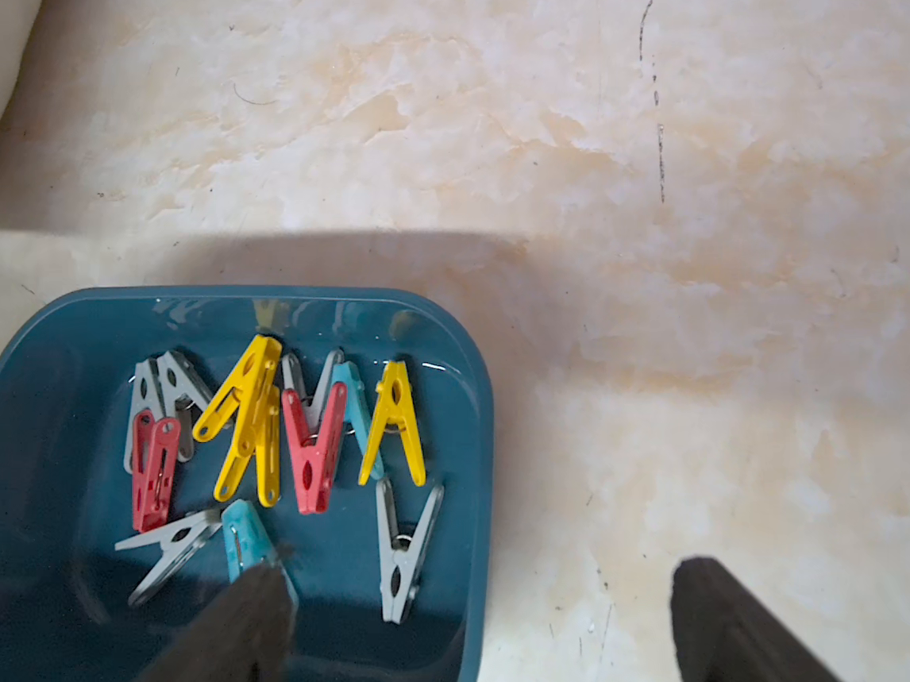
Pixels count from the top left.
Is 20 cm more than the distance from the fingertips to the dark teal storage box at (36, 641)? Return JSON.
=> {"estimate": false}
